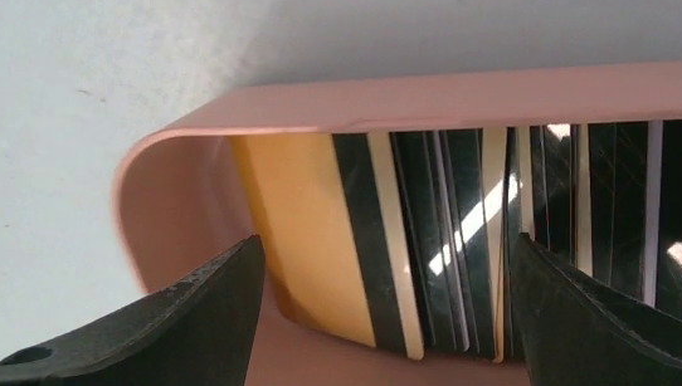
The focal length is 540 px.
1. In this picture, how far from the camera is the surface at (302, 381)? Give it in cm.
18.8 cm
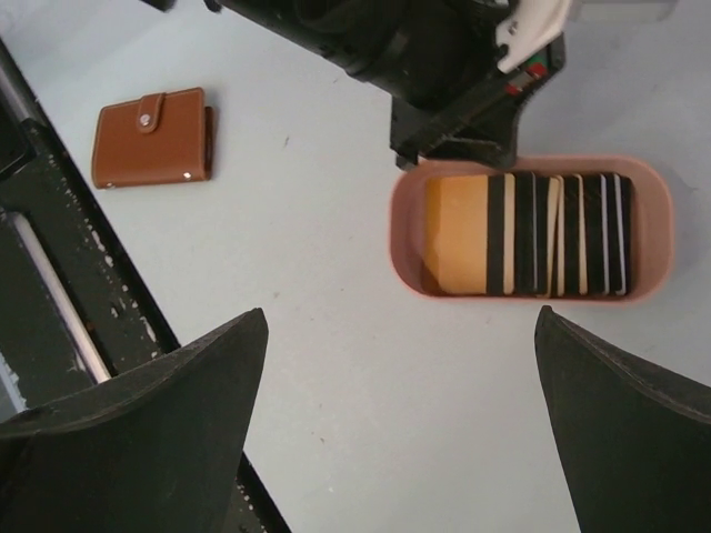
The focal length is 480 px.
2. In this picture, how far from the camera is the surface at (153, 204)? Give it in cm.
43.7 cm
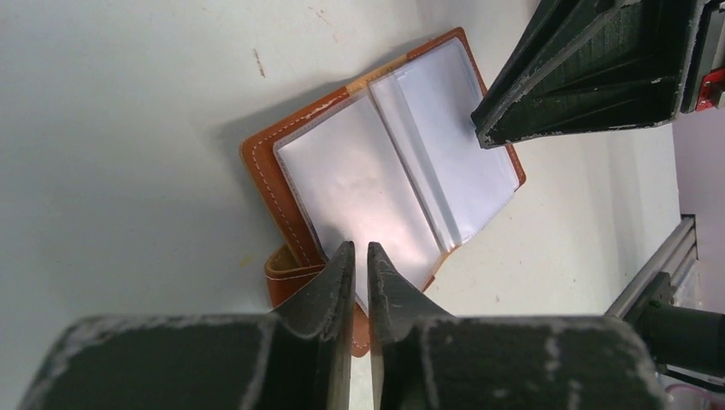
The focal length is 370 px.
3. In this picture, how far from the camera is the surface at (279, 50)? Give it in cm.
14.5 cm
